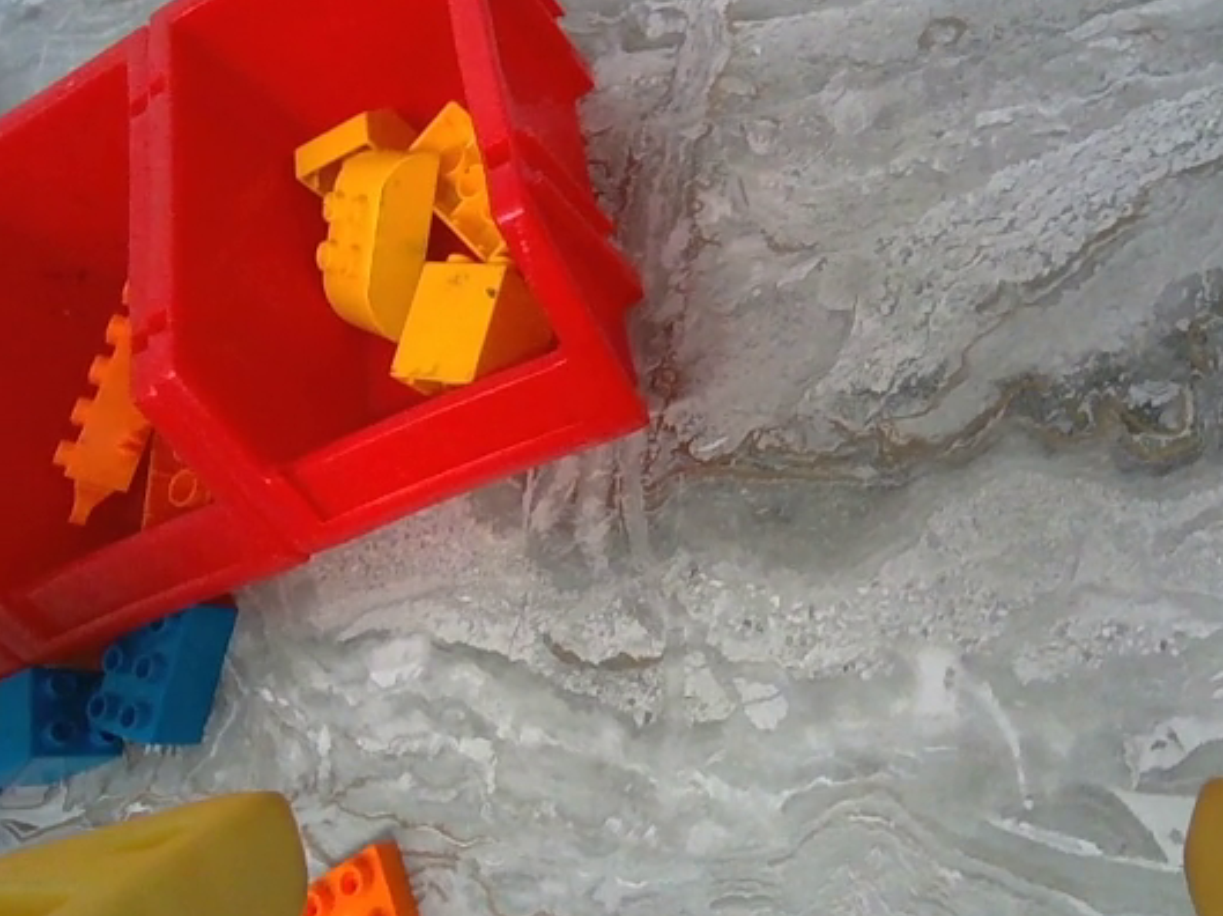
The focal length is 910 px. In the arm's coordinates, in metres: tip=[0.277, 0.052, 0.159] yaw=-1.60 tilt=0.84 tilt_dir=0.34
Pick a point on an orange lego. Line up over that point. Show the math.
Orange lego: pixel (359, 914)
Where the gripper would land: (962, 804)
Offset right in the picture ≈ -0.172 m
Offset up in the picture ≈ -0.029 m
Picture right, in the arm's axes = (cos(yaw), sin(yaw)) = (cos(-1.60), sin(-1.60)) = (-0.029, -1.000)
Picture up, in the arm's axes = (-sin(yaw), cos(yaw)) = (1.000, -0.029)
Move = offset right * picture right + offset up * picture up = -0.172 * (-0.029, -1.000) + (-0.029) * (1.000, -0.029) = (-0.024, 0.173) m
Goal = tip + move = (0.277, 0.052) + (-0.024, 0.173) = (0.253, 0.225) m
Distance to move = sqrt((-0.024)^2 + 0.173^2) = 0.175 m
Lined up before moving (within 0.02 m)? 0.175 >= 0.02, so no
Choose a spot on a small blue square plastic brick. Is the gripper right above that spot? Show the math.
Small blue square plastic brick: pixel (156, 697)
Where the gripper would land: (962, 804)
Offset right in the picture ≈ -0.256 m
Offset up in the picture ≈ 0.036 m
Picture right, in the arm's axes = (cos(yaw), sin(yaw)) = (cos(-1.60), sin(-1.60)) = (-0.029, -1.000)
Picture up, in the arm's axes = (-sin(yaw), cos(yaw)) = (1.000, -0.029)
Move = offset right * picture right + offset up * picture up = -0.256 * (-0.029, -1.000) + 0.036 * (1.000, -0.029) = (0.043, 0.255) m
Goal = tip + move = (0.277, 0.052) + (0.043, 0.255) = (0.320, 0.307) m
Distance to move = sqrt(0.043^2 + 0.255^2) = 0.259 m
Lined up (within 0.02 m)? 0.259 >= 0.02, so no
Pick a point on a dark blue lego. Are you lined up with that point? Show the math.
Dark blue lego: pixel (47, 741)
Where the gripper would land: (962, 804)
Offset right in the picture ≈ -0.293 m
Offset up in the picture ≈ 0.022 m
Picture right, in the arm's axes = (cos(yaw), sin(yaw)) = (cos(-1.60), sin(-1.60)) = (-0.029, -1.000)
Picture up, in the arm's axes = (-sin(yaw), cos(yaw)) = (1.000, -0.029)
Move = offset right * picture right + offset up * picture up = -0.293 * (-0.029, -1.000) + 0.022 * (1.000, -0.029) = (0.030, 0.292) m
Goal = tip + move = (0.277, 0.052) + (0.030, 0.292) = (0.307, 0.344) m
Distance to move = sqrt(0.030^2 + 0.292^2) = 0.294 m
Lined up (within 0.02 m)? 0.294 >= 0.02, so no
